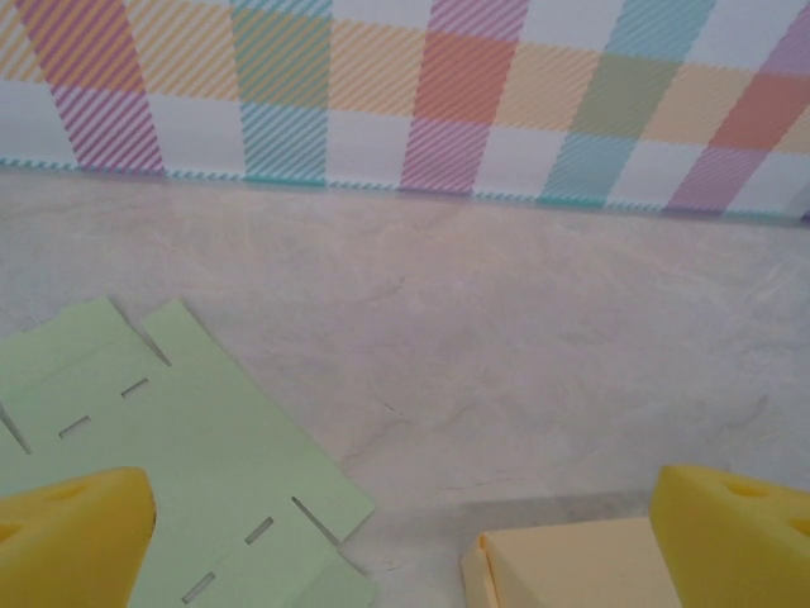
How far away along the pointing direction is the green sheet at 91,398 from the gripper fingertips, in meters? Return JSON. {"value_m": 0.22}
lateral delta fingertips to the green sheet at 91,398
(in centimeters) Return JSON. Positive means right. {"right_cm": -22}
